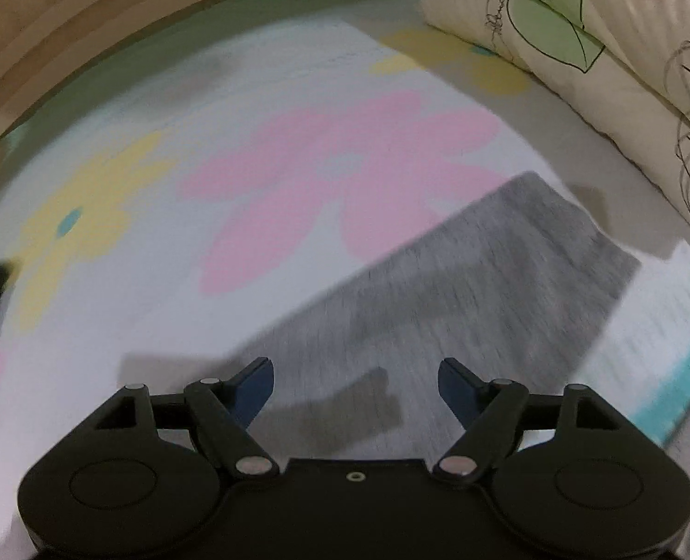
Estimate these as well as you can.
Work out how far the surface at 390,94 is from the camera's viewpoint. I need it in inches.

11.1

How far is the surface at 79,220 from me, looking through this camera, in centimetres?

28.3

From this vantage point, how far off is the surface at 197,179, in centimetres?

26.8

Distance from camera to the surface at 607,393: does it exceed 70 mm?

yes

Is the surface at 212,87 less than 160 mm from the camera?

no

